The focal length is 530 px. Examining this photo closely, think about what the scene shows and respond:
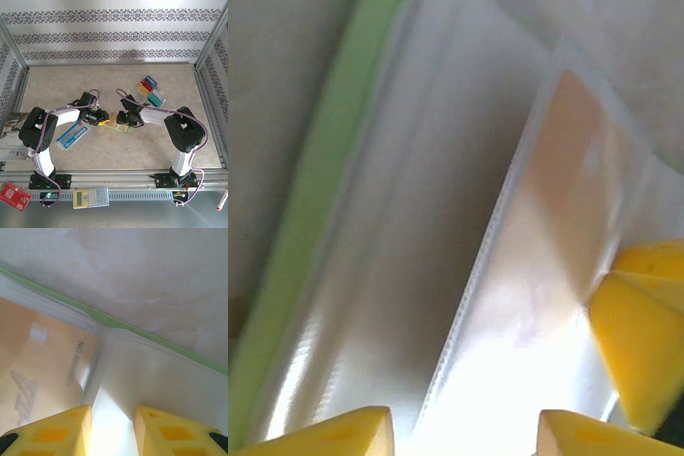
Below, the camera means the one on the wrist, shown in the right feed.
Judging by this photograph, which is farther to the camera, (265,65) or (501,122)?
(501,122)

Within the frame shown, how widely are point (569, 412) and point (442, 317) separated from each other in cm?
4.2

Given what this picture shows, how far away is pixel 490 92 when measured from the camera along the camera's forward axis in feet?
0.365

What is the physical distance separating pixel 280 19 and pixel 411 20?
25 mm

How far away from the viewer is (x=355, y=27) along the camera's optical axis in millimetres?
87

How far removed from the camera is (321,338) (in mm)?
98

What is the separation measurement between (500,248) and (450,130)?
0.093 ft

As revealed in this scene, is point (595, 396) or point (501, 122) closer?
point (501, 122)

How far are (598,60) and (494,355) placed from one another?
7.9 cm

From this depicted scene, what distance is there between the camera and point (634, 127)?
14.9cm

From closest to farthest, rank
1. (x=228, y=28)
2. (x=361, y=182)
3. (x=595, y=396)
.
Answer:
(x=228, y=28)
(x=361, y=182)
(x=595, y=396)

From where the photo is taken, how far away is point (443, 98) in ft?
0.340

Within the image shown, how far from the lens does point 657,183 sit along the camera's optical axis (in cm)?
16.8

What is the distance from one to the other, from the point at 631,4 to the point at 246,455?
0.133 m

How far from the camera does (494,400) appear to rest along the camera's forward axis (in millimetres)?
139

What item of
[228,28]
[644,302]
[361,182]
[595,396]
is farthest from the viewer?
[595,396]

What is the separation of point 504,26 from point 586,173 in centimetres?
4.3

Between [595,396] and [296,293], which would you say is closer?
[296,293]

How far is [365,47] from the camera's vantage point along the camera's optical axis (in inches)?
3.53

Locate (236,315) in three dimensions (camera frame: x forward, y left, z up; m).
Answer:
(0.088, 0.037, -0.015)

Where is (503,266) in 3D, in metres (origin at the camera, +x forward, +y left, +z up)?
(0.120, -0.011, -0.009)

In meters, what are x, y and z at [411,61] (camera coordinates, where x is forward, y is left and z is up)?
(0.096, 0.008, 0.030)

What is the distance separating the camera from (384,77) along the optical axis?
0.307 feet
